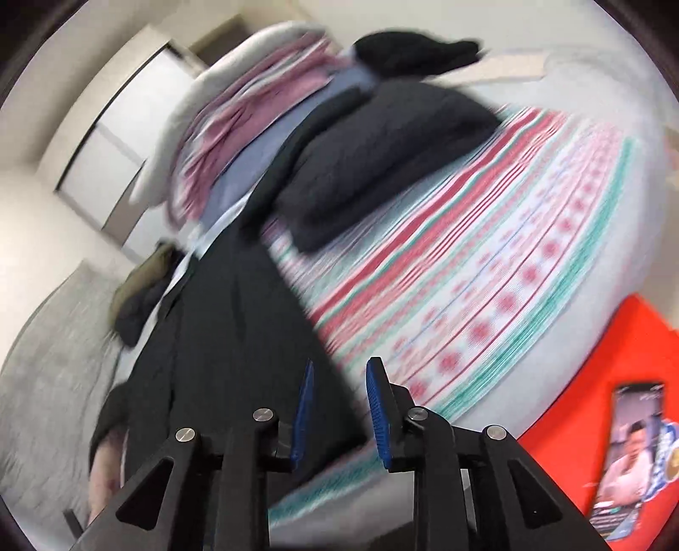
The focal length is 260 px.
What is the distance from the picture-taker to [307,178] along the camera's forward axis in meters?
0.346

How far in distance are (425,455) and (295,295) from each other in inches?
11.91

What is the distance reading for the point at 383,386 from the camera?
0.099 m

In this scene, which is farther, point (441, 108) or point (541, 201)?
point (441, 108)

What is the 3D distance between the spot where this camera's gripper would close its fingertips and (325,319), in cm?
16.5

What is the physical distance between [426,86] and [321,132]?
0.630 ft

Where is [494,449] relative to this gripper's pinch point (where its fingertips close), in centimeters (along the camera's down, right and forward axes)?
(0.9, 4.4, -7.1)

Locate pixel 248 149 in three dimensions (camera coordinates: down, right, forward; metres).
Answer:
(-0.514, -0.324, 0.777)

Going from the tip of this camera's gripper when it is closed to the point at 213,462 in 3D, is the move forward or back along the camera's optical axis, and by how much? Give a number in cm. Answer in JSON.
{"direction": "back", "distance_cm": 6.6}

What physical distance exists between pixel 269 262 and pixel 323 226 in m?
0.128

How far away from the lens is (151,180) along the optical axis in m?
0.718

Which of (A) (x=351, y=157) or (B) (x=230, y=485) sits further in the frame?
(A) (x=351, y=157)

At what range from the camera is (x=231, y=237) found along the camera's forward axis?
0.603 m

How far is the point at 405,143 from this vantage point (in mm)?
303

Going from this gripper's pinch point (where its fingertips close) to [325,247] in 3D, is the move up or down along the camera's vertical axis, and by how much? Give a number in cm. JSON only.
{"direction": "up", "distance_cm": 10.4}

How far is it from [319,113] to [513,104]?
0.343 metres

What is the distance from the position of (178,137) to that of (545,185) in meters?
1.004

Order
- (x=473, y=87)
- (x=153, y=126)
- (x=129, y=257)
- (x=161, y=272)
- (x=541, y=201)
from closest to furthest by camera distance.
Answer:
(x=541, y=201) → (x=473, y=87) → (x=161, y=272) → (x=153, y=126) → (x=129, y=257)

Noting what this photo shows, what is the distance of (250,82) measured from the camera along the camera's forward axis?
619mm

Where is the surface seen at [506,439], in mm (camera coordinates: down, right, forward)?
(45, 52, 62)

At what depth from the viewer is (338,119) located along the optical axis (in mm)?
365

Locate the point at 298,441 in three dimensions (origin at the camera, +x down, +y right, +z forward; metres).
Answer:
(0.046, -0.013, 0.074)

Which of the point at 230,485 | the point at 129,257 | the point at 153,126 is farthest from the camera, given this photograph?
the point at 129,257

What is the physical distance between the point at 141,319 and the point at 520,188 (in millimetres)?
1382

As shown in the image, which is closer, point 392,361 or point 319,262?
point 392,361

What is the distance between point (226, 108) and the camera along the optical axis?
644 millimetres

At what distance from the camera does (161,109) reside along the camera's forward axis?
4.520 feet
